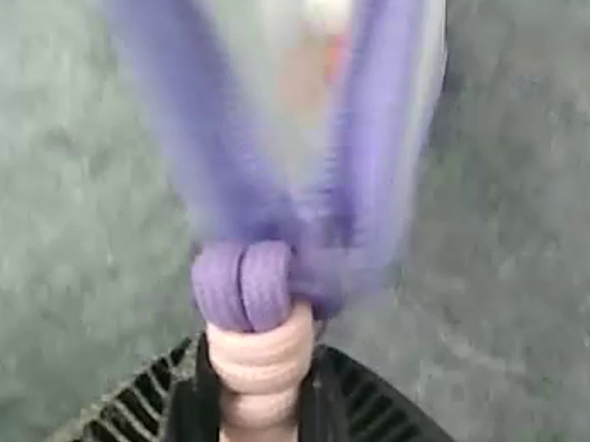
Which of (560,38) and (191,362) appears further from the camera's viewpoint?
(560,38)

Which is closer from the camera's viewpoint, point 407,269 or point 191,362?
point 191,362

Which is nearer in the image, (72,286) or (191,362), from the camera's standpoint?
(191,362)

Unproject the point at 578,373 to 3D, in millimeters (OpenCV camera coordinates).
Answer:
(91, 49, 242)

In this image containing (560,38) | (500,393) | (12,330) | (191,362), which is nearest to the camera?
(191,362)

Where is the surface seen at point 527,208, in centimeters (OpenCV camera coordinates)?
(8.2, -0.4, 26.8)

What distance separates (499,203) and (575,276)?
0.036 meters

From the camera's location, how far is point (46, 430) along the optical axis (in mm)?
251

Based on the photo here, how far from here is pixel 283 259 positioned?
116mm

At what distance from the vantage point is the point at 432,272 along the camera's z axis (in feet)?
0.857

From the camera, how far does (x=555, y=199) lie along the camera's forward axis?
269 mm

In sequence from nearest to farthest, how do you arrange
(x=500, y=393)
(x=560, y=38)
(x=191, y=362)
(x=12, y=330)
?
(x=191, y=362)
(x=500, y=393)
(x=12, y=330)
(x=560, y=38)

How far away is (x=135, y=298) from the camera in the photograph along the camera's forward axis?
26.9 cm

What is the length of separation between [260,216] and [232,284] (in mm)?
18

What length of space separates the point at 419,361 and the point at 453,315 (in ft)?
0.064

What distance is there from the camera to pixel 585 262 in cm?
25.7

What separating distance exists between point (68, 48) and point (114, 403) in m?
0.241

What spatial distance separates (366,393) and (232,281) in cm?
2.6

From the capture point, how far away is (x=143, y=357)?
10.18 inches

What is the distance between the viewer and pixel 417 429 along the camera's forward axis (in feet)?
0.339

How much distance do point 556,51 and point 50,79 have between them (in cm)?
20.1

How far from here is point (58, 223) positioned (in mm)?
285

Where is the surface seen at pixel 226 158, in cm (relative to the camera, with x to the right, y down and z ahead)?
(-1.1, -1.0, 12.7)
